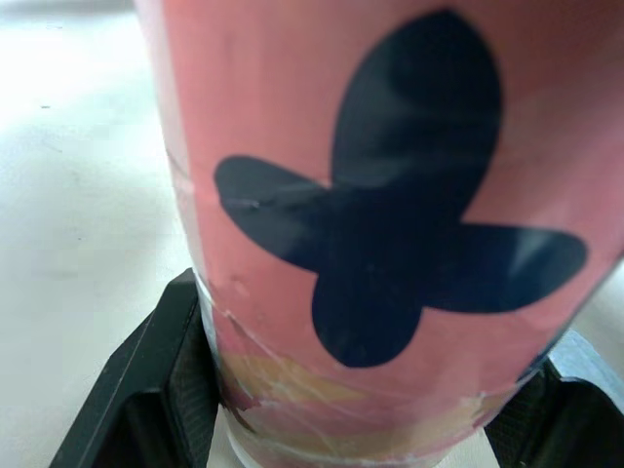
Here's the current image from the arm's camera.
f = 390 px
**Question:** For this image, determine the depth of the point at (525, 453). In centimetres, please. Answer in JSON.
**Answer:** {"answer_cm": 7}

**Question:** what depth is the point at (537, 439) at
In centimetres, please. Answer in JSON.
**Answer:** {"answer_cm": 6}

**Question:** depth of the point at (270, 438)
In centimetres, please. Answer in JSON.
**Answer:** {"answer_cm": 7}

